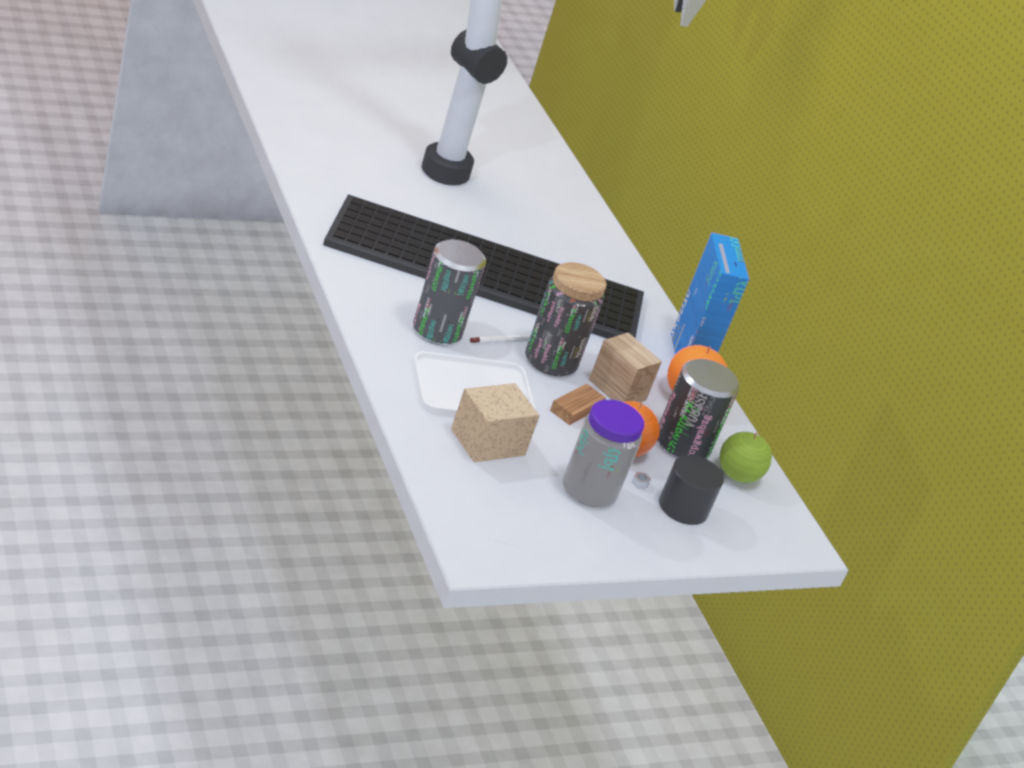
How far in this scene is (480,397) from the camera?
77.52 inches

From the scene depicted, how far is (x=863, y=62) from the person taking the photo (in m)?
2.534

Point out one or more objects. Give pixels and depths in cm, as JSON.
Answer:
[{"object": "keyboard", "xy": [502, 272], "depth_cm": 229.0}]

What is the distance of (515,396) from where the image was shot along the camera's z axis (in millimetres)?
1989

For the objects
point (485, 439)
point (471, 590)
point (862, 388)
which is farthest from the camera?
point (862, 388)

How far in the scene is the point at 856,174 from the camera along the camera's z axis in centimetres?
254.9

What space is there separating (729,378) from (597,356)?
0.183 m

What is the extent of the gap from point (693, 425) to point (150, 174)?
1.706 meters

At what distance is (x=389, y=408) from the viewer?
2.011m

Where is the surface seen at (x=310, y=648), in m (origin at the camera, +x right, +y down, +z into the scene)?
(-0.312, 0.410, 2.627)

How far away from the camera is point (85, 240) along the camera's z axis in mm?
3327

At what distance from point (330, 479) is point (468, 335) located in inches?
33.59

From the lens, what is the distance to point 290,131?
8.111 ft

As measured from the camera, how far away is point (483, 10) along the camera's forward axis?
2315 mm

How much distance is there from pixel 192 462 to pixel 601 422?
46.60 inches

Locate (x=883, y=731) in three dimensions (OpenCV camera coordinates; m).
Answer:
(0.544, 0.509, 2.484)

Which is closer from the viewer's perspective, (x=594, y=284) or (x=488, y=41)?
(x=594, y=284)

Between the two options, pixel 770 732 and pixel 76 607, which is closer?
pixel 76 607
